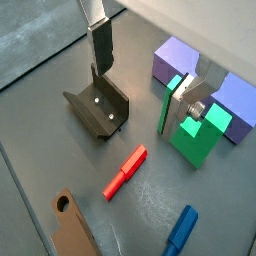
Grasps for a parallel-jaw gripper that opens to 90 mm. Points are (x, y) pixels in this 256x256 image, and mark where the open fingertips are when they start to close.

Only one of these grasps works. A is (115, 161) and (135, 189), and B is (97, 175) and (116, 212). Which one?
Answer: A

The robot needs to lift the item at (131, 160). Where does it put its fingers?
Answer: [[118, 164], [133, 184]]

